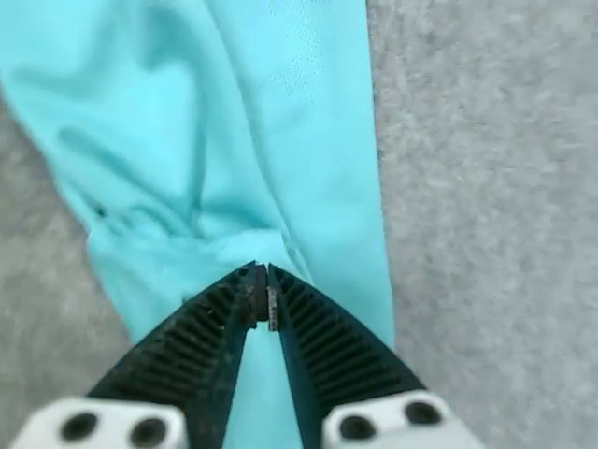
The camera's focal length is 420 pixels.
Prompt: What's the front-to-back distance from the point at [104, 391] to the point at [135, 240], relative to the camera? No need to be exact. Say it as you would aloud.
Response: seven centimetres

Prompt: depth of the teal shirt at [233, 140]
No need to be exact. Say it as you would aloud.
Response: sixteen centimetres

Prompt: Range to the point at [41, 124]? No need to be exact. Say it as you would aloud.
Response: fourteen centimetres

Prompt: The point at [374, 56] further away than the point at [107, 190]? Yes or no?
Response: yes

